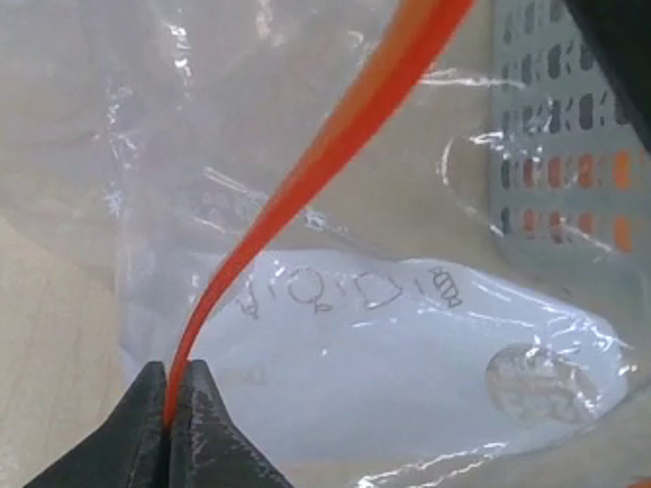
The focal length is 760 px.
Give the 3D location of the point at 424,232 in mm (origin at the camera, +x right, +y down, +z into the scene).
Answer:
(46, -6, 369)

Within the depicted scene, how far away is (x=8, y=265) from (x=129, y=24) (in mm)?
122

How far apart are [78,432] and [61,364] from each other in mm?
34

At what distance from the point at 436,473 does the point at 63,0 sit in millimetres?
284

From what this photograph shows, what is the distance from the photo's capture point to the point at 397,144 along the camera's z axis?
1.192 feet

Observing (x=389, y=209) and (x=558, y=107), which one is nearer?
(x=558, y=107)

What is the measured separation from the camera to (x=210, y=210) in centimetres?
33.9

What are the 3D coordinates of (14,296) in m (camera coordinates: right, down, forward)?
(-0.143, 0.024, 0.333)

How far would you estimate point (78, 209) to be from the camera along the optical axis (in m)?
0.34

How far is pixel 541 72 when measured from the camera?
12.73 inches

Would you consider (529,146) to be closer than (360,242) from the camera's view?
Yes

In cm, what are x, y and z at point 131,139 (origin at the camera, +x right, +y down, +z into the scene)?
(-8.8, -4.7, 33.3)

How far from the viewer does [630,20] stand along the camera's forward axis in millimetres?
179

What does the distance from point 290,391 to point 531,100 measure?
0.539ft

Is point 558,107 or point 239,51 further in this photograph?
point 239,51

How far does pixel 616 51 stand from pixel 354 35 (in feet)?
0.57

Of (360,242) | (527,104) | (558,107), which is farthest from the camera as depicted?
(360,242)

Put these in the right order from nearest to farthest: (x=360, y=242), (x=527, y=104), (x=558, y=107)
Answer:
(x=558, y=107) → (x=527, y=104) → (x=360, y=242)

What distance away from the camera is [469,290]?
368 mm

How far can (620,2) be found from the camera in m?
0.18

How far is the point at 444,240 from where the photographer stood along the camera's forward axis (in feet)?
1.21

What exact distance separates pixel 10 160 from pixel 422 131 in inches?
7.53

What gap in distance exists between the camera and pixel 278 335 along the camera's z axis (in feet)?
1.13
